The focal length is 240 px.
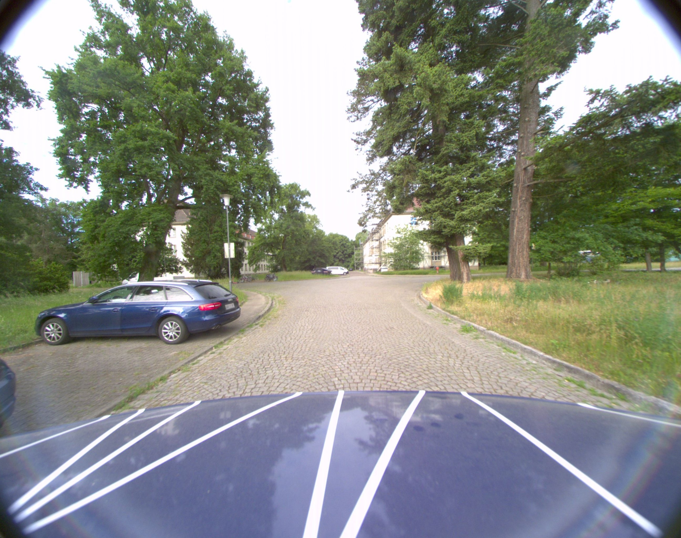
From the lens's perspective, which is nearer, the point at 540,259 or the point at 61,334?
the point at 61,334

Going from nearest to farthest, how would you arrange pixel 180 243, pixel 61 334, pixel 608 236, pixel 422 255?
pixel 61 334
pixel 608 236
pixel 422 255
pixel 180 243

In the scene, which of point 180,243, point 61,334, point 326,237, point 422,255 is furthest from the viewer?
point 326,237

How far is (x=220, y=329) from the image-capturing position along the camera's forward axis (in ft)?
19.0

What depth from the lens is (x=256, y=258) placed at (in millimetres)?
57724

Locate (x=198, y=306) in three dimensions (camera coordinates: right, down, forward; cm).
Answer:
(-329, 81, 549)

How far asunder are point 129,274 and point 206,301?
20249 mm

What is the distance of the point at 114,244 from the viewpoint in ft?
55.9

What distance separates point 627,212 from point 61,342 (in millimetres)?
29792

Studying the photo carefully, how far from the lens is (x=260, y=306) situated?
11275mm

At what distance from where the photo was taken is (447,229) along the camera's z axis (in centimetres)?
1239

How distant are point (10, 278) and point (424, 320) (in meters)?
28.2

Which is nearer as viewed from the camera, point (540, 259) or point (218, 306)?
point (218, 306)

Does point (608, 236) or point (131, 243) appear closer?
point (608, 236)

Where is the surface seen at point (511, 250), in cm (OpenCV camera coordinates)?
(885, -112, 1248)

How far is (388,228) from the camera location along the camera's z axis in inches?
2099

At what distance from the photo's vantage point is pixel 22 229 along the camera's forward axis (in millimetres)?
15613

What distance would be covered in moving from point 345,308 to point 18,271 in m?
25.3

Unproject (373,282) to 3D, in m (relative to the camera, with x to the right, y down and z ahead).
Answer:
(3.36, 1.12, 24.93)

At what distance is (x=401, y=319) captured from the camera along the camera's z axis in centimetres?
778

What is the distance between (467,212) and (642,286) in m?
7.21

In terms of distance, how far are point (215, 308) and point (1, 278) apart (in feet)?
81.8

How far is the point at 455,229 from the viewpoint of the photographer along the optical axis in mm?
11895
